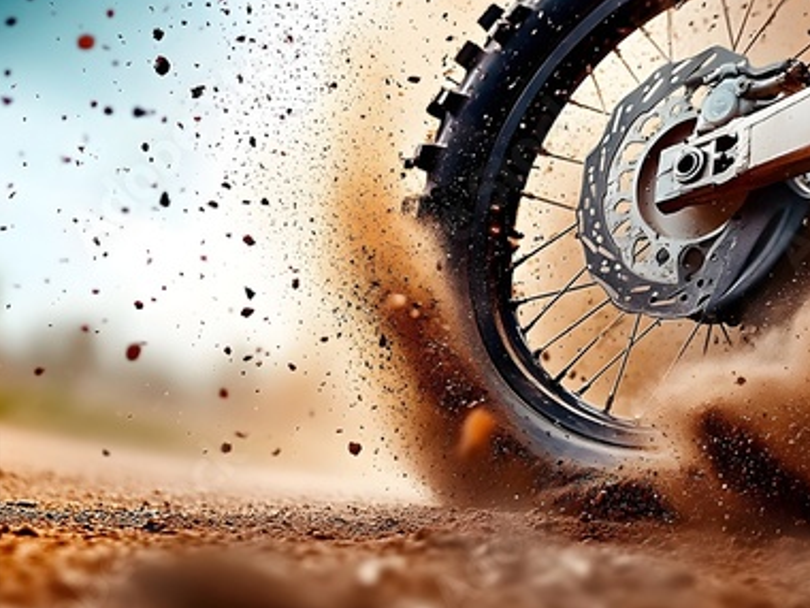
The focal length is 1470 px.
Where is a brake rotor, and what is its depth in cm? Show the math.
Location: (683, 237)
Opposite edges: (644, 82), (708, 321)
Apparent span = √((708 − 644)² + (321 − 82)²) = 247 px
Physical span ≈ 21.7 cm
Distance from the camera = focal length × physical span ÷ apparent span = 1470 × 21.7 ÷ 247 = 129.1 cm
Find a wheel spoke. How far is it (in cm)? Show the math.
Location: (623, 363)
Opposite edges: (606, 410), (640, 314)
Apparent span = √((640 − 606)² + (410 − 314)²) = 102 px
Physical span ≈ 9.1 cm
Distance from the camera = focal length × physical span ÷ apparent span = 1470 × 9.1 ÷ 102 = 131.1 cm
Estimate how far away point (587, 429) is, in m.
1.241
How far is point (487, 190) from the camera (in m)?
1.362
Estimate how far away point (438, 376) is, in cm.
131.6
